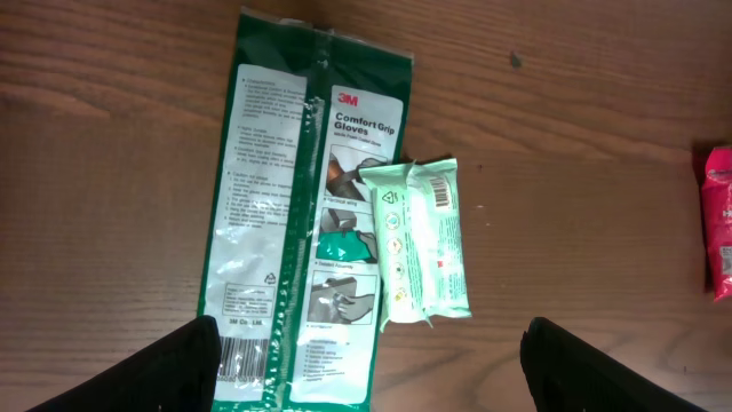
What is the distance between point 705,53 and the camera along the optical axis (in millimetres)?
408

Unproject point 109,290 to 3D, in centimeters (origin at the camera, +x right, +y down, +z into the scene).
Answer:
(-17.7, 5.7, 25.1)

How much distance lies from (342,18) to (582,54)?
240mm

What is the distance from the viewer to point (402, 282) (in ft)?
0.924

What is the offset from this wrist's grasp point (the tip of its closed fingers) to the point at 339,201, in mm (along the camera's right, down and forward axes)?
(-21, -37, 183)

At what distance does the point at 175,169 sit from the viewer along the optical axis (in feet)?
0.860

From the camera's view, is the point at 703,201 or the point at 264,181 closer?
the point at 264,181

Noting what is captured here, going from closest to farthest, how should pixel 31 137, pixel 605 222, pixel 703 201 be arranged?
pixel 31 137 → pixel 605 222 → pixel 703 201

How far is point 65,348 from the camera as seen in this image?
0.245 meters

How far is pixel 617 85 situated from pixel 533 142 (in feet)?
0.395

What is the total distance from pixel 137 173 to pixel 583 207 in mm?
387

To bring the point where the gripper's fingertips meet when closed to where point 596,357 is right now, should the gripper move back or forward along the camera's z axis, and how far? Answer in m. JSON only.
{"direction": "back", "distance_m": 0.025}

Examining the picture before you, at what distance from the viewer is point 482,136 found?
331 millimetres

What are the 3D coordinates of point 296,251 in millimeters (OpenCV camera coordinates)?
(-53, 33, 274)

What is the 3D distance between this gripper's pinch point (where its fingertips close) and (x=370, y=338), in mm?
206

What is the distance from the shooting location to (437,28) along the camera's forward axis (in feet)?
1.045

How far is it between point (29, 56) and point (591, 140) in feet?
1.508

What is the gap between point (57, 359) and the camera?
0.244 m

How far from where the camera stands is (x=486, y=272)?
0.332 metres

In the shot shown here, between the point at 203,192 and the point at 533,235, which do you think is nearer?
the point at 203,192

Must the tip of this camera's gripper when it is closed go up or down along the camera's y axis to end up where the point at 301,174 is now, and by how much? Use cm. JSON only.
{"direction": "up", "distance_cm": 5.7}

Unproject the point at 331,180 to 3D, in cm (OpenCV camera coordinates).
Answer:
(-2.8, -1.9, 27.7)

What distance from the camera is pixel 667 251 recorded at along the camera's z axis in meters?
0.394

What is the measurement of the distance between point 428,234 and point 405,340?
0.095 meters

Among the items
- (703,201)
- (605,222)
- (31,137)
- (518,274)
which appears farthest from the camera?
(703,201)

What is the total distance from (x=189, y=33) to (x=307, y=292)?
205mm

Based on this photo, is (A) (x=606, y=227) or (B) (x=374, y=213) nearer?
(B) (x=374, y=213)
